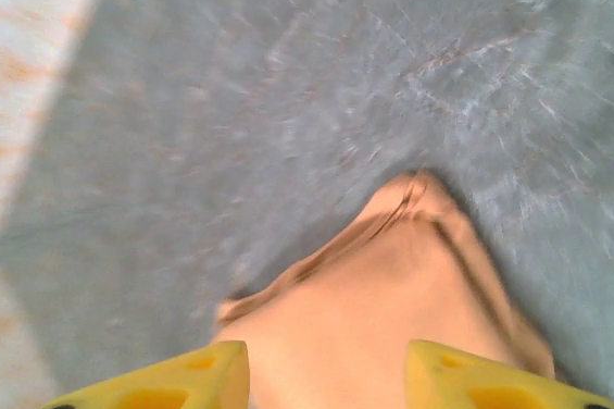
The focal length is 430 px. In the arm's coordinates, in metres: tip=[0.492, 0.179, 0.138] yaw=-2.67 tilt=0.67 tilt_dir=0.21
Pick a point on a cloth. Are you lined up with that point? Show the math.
Cloth: pixel (406, 274)
Going straight down, the gripper lands at: (494, 216)
Offset right in the image: about -0.033 m
Offset up in the image: about -0.031 m
Image right, in the arm's axes = (cos(yaw), sin(yaw)) = (cos(-2.67), sin(-2.67)) = (-0.891, -0.454)
Image up, in the arm's axes = (-sin(yaw), cos(yaw)) = (0.454, -0.891)
Move = offset right * image right + offset up * image up = -0.033 * (-0.891, -0.454) + (-0.031) * (0.454, -0.891) = (0.015, 0.043) m
Target = tip + move = (0.492, 0.179) + (0.015, 0.043) = (0.507, 0.222) m
Distance to move = sqrt(0.015^2 + 0.043^2) = 0.046 m
Lined up (within 0.02 m)? 0.046 >= 0.02, so no
